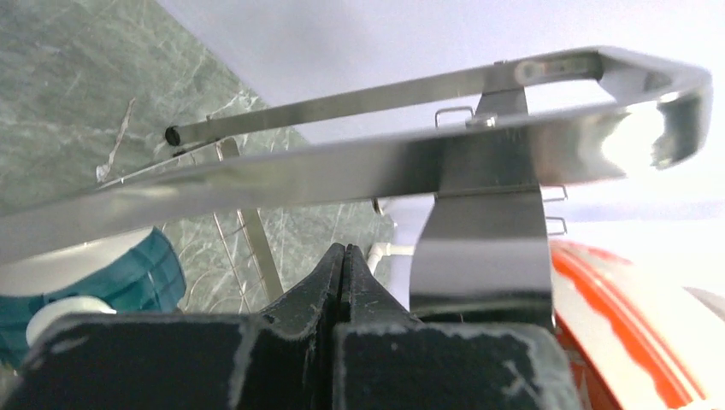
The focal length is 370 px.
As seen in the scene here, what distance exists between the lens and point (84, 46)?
335 millimetres

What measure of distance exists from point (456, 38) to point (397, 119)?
180mm

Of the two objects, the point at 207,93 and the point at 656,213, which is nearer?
the point at 207,93

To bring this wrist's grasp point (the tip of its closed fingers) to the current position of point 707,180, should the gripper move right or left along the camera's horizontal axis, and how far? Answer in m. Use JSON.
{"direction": "right", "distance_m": 0.636}

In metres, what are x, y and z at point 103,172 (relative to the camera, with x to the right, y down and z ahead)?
(-0.246, -0.033, 0.347)

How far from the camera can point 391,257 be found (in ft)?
3.564

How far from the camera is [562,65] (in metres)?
0.220

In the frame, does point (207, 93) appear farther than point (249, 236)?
No

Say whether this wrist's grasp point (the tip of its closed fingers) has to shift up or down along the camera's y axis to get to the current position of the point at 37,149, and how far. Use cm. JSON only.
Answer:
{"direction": "up", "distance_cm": 6.5}

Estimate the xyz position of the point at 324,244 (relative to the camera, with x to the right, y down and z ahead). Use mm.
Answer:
(-73, 74, 730)

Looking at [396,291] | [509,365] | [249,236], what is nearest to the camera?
[509,365]

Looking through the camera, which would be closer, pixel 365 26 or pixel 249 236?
pixel 365 26

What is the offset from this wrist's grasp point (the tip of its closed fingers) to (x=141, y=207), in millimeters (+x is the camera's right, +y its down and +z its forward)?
(-109, -17, 42)

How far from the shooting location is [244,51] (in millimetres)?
486

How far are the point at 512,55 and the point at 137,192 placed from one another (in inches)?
17.47

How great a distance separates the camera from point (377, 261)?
92.7 cm

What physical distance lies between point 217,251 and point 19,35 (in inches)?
11.06

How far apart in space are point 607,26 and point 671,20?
0.201 ft

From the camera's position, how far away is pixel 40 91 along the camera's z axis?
0.997 ft

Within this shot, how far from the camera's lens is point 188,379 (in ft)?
0.101

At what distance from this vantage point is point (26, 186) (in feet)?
0.961

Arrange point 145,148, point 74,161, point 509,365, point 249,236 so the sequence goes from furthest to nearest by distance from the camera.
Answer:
point 249,236, point 145,148, point 74,161, point 509,365

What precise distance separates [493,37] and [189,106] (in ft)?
1.222

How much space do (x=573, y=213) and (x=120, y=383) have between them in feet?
3.238

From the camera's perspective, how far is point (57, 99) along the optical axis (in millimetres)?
315

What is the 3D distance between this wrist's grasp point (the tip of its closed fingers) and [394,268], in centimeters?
98.9

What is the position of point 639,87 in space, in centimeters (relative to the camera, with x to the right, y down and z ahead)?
(13.3, -5.8, 17.5)
